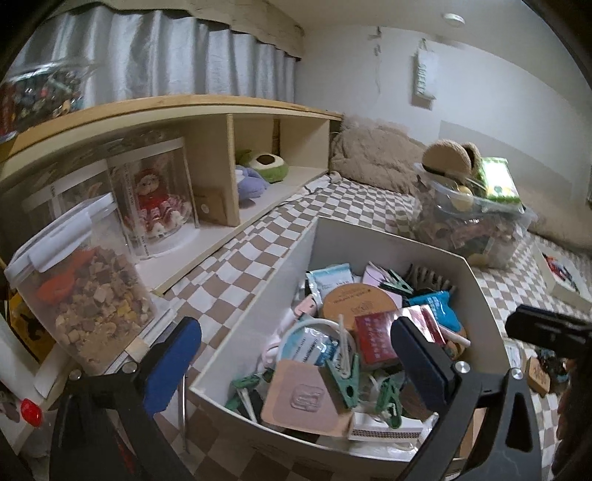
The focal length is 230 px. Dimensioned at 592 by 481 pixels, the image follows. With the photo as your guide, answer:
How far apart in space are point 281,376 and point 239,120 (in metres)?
0.845

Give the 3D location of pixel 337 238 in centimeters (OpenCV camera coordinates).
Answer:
(7.1, -2.6, 36.1)

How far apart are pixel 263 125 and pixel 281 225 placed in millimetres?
604

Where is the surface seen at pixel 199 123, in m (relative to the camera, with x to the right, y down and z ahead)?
(-0.190, -0.264, 0.377)

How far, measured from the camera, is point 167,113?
244 millimetres

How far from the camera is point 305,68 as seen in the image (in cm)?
104.6

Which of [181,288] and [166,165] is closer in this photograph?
[181,288]

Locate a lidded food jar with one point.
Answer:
(78, 296)

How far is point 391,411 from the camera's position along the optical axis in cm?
14.2

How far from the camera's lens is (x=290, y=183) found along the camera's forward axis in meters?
0.800

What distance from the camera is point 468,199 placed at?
0.390m

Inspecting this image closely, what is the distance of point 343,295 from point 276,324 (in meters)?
0.091

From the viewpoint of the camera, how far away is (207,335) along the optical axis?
0.282 meters

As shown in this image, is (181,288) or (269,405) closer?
(269,405)

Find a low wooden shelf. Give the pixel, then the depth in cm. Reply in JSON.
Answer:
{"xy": [229, 107], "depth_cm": 35.5}

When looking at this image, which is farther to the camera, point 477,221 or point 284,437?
point 477,221

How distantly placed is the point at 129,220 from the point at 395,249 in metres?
0.465

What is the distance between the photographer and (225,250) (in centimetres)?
45.2

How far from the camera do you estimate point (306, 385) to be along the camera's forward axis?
0.174m
